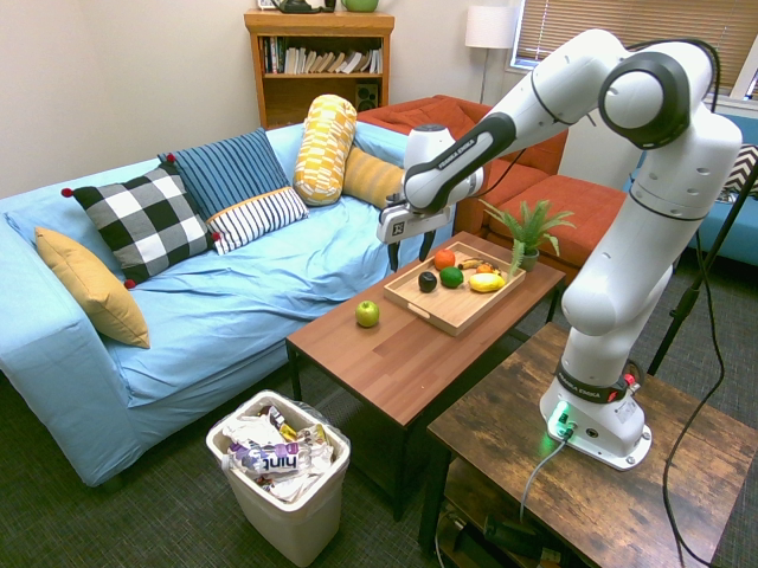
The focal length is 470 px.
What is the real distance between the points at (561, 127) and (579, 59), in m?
0.109
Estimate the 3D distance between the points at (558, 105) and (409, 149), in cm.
33.3
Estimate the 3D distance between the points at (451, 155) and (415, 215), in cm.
25.9
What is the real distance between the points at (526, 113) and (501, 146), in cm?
6.1
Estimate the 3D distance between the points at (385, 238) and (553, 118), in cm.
43.4
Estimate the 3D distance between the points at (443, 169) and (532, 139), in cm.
15.7
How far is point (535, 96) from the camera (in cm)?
73.4
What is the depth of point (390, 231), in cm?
104.6
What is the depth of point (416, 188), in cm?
88.6
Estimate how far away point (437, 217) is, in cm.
111.5
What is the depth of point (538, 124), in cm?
75.3
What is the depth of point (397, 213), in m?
1.030
